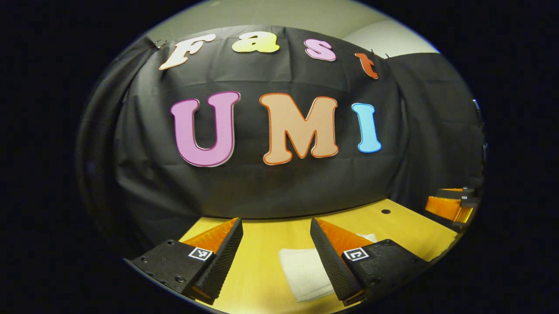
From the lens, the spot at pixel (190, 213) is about 565 mm away.
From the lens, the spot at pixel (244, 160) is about 511 mm away.
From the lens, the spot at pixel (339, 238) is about 88 mm away.
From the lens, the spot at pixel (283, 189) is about 566 mm away.
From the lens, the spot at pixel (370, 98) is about 549 mm away.
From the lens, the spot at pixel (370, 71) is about 543 mm away.
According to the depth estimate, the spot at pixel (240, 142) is 491 mm from the camera.
